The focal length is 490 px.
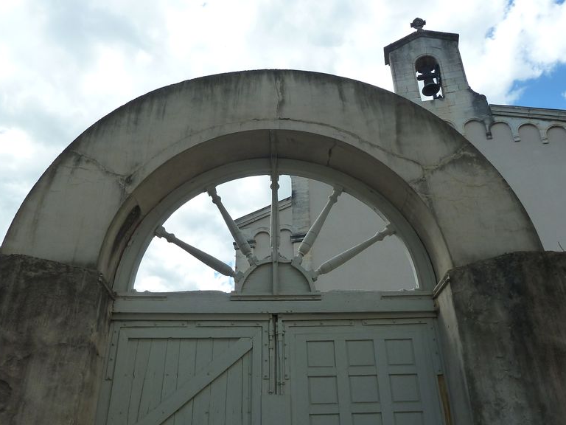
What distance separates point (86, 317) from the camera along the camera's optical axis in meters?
3.36

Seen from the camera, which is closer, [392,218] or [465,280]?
[465,280]

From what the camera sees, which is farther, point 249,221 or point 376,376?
point 249,221

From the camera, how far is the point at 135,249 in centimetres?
417

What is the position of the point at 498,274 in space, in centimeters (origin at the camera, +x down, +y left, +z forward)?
(44, -153, 349)

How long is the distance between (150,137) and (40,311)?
1649 millimetres

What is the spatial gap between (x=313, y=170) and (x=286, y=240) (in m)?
5.32

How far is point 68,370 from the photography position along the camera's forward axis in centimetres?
318

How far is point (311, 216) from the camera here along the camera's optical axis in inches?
395

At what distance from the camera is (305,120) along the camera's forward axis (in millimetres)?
4319

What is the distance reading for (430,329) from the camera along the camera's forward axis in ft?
12.6

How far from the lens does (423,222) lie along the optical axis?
4053mm

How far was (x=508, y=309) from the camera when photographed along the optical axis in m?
3.37

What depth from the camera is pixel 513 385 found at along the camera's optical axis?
10.3ft

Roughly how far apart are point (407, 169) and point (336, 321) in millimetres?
1374

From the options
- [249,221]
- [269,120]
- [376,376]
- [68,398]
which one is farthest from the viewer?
[249,221]

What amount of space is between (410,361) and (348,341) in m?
0.48

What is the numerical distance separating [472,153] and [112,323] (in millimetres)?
3231

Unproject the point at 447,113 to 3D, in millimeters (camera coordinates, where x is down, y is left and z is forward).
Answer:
(-2269, -3768, 11233)

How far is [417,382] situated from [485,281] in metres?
0.90

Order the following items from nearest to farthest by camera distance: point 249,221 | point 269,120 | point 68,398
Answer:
point 68,398 → point 269,120 → point 249,221

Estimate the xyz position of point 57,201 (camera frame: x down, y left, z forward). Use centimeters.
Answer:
(-8, 175, 383)

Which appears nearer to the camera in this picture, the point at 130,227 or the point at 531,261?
the point at 531,261
